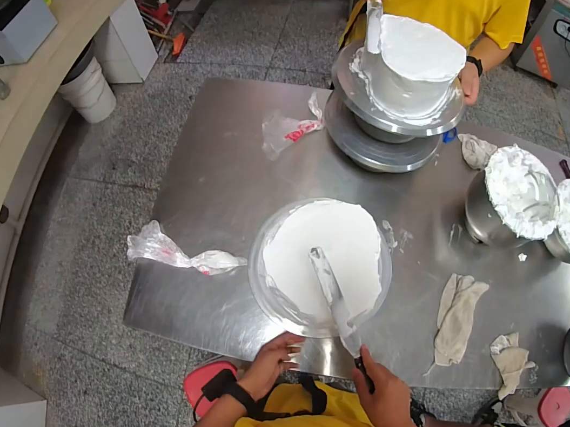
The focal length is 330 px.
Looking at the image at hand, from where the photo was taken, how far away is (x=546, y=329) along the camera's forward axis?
672 millimetres

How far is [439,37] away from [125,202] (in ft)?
5.403

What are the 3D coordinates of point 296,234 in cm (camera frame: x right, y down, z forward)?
(1.9, 3.6, 57.4)

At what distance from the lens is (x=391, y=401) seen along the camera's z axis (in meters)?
0.430

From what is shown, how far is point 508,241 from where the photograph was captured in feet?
2.301

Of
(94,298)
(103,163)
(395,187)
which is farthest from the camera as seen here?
(103,163)

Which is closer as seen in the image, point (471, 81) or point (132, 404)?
point (471, 81)

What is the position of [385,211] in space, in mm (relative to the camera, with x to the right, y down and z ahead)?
(263, -6, 842)

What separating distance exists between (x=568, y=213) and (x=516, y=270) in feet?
0.761

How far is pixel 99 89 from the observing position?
165.3 centimetres

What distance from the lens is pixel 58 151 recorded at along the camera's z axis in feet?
5.944

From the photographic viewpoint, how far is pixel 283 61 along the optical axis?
6.366 ft

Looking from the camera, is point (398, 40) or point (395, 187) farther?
point (395, 187)

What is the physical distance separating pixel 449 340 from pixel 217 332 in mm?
555

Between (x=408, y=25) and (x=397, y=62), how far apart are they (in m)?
0.131

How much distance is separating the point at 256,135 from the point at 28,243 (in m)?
1.679

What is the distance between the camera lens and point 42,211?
5.556ft

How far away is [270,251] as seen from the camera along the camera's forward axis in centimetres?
57.6

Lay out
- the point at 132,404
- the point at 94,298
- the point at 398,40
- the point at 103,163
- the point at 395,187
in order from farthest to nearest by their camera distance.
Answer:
the point at 103,163 > the point at 94,298 > the point at 132,404 > the point at 395,187 > the point at 398,40

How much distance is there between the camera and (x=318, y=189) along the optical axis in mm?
855

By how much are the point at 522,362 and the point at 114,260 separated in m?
1.767

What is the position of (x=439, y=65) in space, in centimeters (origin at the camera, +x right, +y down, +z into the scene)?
(27.5, -26.9, 51.0)

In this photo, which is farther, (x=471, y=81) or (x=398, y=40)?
(x=471, y=81)
